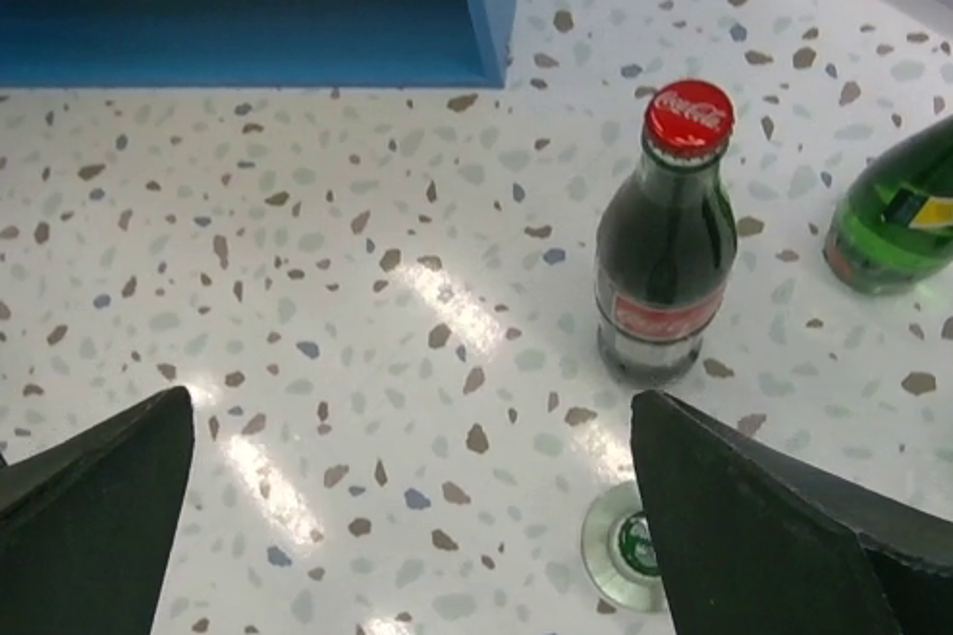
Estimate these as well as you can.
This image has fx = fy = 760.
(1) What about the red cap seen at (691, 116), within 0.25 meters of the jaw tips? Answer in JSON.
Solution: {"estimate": true}
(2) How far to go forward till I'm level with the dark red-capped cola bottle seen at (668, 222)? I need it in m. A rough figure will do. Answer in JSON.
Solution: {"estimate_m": 0.13}
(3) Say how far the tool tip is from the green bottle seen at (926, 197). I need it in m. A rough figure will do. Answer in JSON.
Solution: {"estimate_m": 0.35}
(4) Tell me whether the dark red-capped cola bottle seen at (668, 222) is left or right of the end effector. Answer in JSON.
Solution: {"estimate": "right"}
